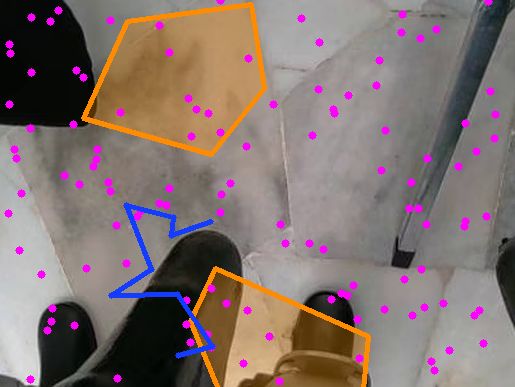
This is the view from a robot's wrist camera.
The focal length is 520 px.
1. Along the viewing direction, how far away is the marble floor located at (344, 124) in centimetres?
approximately 64.4 cm
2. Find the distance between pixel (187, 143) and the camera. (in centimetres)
approximately 66.9 cm
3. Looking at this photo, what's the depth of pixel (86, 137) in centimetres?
approximately 68.6 cm
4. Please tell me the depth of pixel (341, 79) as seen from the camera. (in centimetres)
approximately 64.9 cm
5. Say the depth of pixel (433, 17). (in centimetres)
approximately 63.9 cm
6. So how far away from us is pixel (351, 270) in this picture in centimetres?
approximately 63.0 cm
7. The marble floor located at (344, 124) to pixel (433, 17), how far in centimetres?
approximately 17.5 cm
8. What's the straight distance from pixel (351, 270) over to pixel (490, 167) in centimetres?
approximately 21.2 cm
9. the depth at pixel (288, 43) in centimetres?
approximately 66.2 cm
